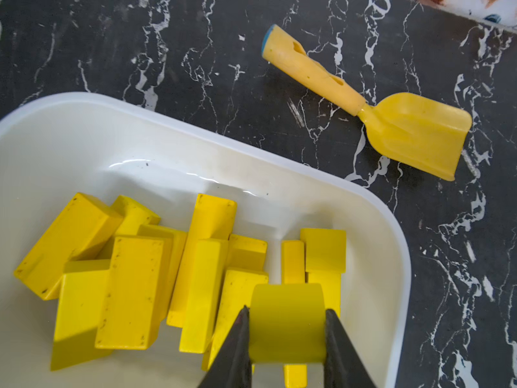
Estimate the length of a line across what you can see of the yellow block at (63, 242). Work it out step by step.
Actual span ≈ 2.9 cm
Edge pixels: (47, 229), (84, 259)
Span in pixels = √((84 - 47)² + (259 - 229)²) = 48 px
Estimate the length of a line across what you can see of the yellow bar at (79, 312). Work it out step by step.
Actual span ≈ 5.9 cm
Edge pixels: (78, 261), (81, 362)
Span in pixels = √((81 - 78)² + (362 - 261)²) = 101 px
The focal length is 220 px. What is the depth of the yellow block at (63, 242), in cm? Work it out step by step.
Distance = focal length × actual span / span in pixels = 220 × 2.9 / 48 = 13.3 cm
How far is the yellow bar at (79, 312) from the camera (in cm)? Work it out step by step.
Distance = focal length × actual span / span in pixels = 220 × 5.9 / 101 = 12.9 cm
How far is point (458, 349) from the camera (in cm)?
19.7
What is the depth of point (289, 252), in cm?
15.6
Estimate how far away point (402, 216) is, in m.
0.21
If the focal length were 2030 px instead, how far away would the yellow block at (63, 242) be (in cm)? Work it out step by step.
Distance = focal length × actual span / span in pixels = 2030 × 2.9 / 48 = 122.6 cm
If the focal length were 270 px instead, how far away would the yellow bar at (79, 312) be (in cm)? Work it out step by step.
Distance = focal length × actual span / span in pixels = 270 × 5.9 / 101 = 15.8 cm
